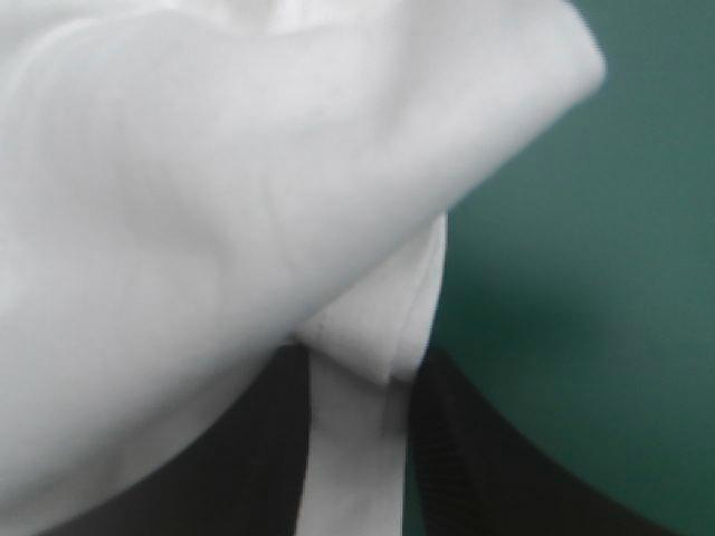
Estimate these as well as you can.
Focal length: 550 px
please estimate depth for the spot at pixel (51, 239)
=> 0.125 metres
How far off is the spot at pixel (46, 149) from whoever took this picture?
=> 0.123 metres
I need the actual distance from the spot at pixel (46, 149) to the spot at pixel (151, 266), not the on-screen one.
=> 0.034 metres
